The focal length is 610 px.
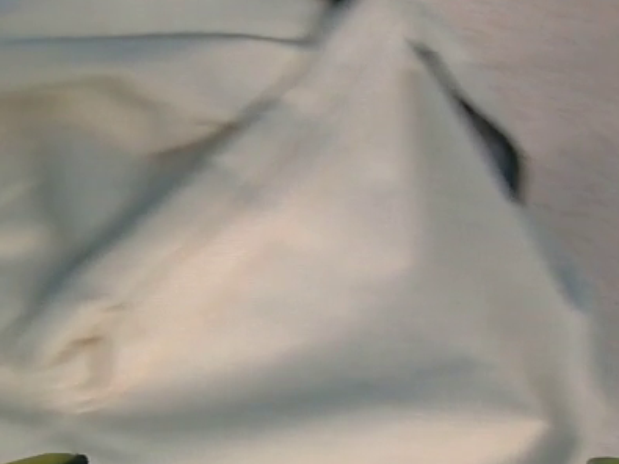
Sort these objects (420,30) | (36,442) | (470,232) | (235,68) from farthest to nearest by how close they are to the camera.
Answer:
(420,30) → (470,232) → (235,68) → (36,442)

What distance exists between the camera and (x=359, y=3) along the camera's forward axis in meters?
0.281

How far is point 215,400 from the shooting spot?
23.3cm

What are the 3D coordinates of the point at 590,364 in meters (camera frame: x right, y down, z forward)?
(0.123, 0.058, 0.261)

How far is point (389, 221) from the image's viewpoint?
27.8 cm

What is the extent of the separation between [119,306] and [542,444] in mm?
184

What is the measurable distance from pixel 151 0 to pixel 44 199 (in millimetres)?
86

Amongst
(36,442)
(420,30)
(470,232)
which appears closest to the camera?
(36,442)

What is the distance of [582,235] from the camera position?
1.383 ft

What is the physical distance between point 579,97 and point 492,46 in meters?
0.088

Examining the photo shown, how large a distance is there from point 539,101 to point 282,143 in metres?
0.261

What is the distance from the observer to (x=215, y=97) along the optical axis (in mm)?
244

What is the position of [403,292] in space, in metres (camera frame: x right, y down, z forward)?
(0.042, 0.027, 0.273)

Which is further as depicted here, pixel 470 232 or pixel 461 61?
pixel 461 61

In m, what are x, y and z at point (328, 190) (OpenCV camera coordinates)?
(0.008, -0.018, 0.265)

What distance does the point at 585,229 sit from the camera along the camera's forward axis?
425 mm

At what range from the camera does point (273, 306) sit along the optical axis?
9.80 inches

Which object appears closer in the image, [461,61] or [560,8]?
[461,61]

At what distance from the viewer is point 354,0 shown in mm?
281

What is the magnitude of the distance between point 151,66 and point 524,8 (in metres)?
0.328

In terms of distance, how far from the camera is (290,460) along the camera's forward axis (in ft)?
0.779

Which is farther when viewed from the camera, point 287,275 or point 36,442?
point 287,275

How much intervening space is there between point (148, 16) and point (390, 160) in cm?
12.1
